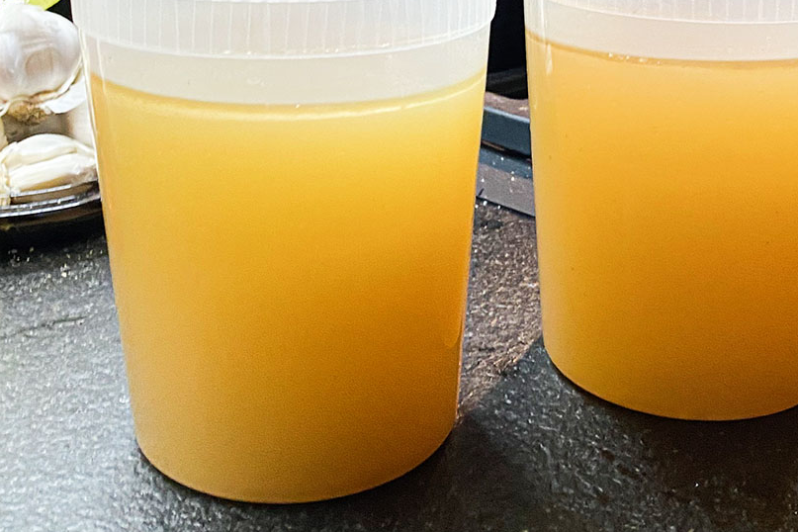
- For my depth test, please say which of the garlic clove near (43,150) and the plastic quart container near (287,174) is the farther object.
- The garlic clove.
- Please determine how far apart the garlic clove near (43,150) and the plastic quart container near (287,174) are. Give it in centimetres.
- 17.6 cm.
